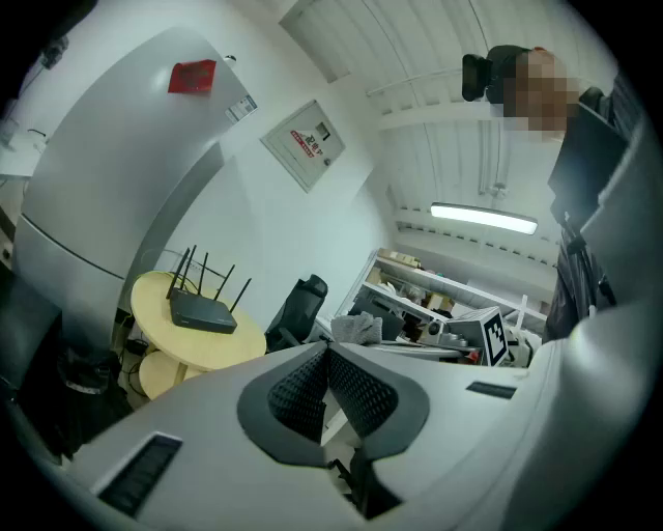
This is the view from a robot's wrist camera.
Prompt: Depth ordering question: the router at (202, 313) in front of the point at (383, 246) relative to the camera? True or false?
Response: True

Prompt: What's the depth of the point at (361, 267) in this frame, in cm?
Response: 231.5 cm from the camera.

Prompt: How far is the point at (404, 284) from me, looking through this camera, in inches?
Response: The camera is 96.0 in from the point at (404, 284).

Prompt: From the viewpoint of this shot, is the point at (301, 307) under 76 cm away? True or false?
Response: False

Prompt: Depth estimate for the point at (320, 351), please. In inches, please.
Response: 3.6 in or so.

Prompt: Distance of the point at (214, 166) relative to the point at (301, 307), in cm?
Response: It comes to 133.3 cm.

